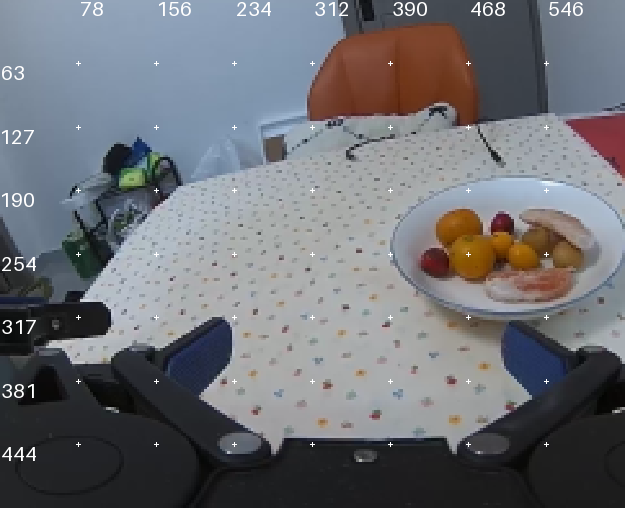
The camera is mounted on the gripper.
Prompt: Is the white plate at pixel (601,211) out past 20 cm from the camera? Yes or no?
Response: Yes.

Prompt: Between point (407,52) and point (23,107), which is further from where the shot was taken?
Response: Point (23,107).

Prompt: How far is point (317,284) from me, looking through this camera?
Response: 41 cm.

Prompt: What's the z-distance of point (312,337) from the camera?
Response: 35 cm.

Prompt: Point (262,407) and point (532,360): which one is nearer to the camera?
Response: Point (532,360).

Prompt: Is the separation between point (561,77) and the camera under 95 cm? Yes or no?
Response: No.

